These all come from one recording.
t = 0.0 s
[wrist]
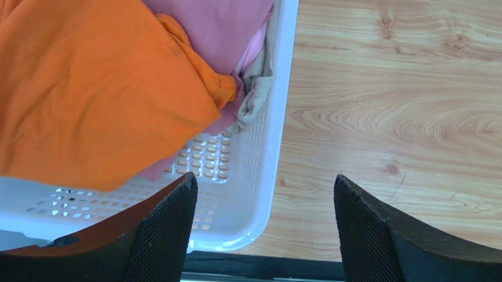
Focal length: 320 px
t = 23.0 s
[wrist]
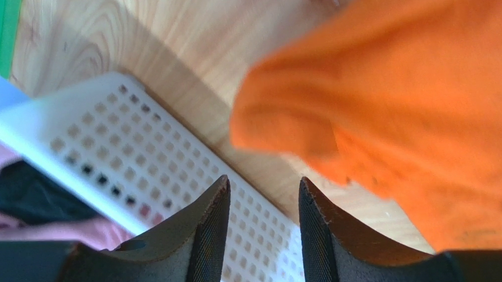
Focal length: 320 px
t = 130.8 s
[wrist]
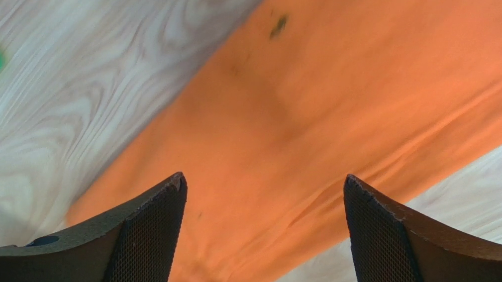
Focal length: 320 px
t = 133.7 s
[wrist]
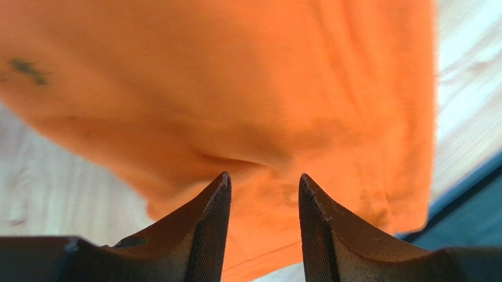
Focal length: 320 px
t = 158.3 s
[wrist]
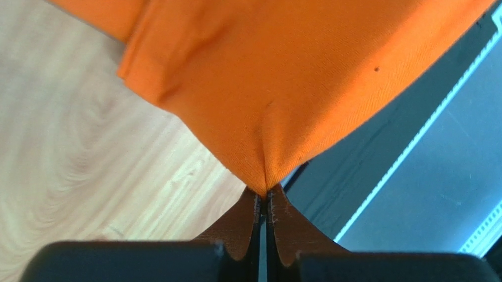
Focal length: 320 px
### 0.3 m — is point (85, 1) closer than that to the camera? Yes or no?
yes

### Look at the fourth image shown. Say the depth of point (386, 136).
0.176 m

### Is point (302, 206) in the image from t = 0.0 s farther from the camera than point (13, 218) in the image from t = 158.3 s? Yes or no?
yes

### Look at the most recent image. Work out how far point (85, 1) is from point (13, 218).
0.172 m

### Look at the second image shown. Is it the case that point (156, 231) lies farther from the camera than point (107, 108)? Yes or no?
no

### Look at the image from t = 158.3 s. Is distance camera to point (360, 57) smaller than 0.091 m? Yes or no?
no

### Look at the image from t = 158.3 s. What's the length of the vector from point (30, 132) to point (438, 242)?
0.609 m

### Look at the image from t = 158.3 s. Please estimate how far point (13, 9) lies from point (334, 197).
0.341 m

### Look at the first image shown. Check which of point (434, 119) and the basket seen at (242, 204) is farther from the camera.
point (434, 119)

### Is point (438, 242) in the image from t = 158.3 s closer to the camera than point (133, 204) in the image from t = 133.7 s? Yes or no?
no

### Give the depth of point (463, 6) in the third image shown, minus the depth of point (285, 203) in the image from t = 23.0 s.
-0.150 m

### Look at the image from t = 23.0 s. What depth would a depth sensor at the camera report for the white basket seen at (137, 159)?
0.221 m

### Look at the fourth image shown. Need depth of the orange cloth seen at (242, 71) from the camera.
0.143 m

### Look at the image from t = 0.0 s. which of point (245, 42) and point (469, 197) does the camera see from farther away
point (469, 197)

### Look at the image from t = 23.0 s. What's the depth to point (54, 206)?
0.208 m

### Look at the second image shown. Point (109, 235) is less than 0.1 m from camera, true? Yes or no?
no

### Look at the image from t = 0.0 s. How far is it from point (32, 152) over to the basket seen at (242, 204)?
0.176 m

